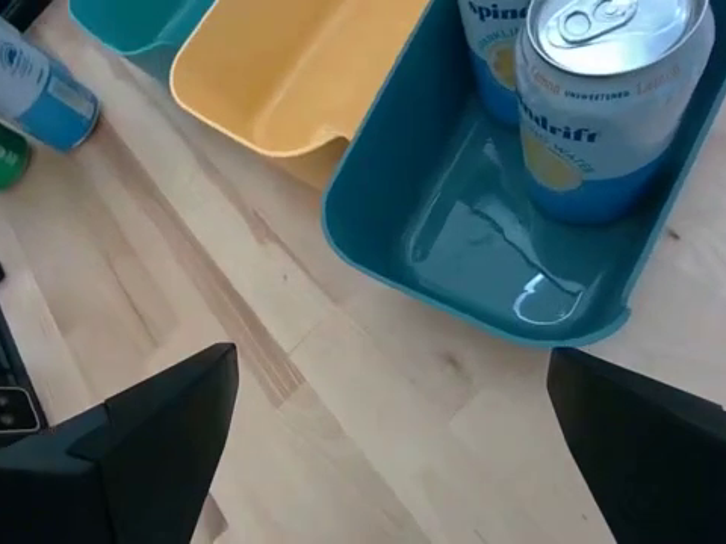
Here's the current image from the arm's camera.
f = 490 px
In this image, the depth of the spot at (x=528, y=154) is roughly 0.235 m.
Taking depth into account, the spot at (x=325, y=482) and the spot at (x=511, y=200) are 0.195 m apart.
The camera sees the spot at (x=511, y=200) at a depth of 0.287 m.
Comparing the spot at (x=454, y=375) with the spot at (x=186, y=241), the nearer to the camera is the spot at (x=454, y=375).
From the camera, the spot at (x=209, y=319) is more distant than the spot at (x=325, y=482) by 0.062 m.
Measured in 3D, the distance from the spot at (x=454, y=375) to the spot at (x=186, y=241) is 0.225 m.
The spot at (x=198, y=374) and the spot at (x=209, y=319) are 0.268 m apart.
The distance from the camera to the spot at (x=198, y=374) is 0.085 m.
